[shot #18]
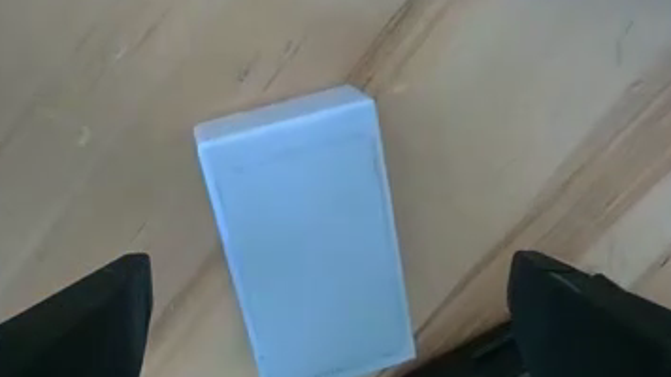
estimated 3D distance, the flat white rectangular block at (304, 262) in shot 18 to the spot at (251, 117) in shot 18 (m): 0.03
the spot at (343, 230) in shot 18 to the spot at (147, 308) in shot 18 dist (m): 0.04
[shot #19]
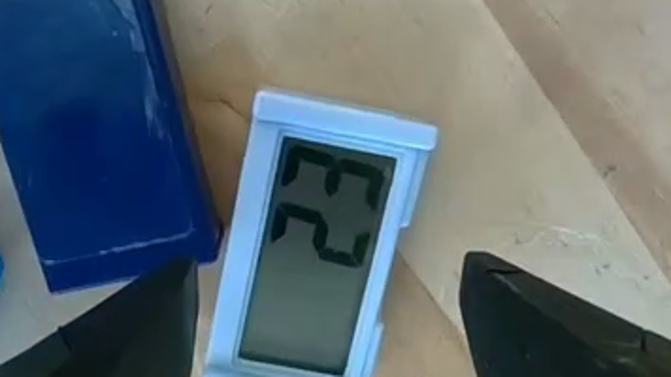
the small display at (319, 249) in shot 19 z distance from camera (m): 0.12
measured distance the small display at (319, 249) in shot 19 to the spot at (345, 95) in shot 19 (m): 0.03
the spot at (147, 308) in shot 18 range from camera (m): 0.10
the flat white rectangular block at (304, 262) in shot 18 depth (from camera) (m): 0.12
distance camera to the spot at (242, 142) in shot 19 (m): 0.13
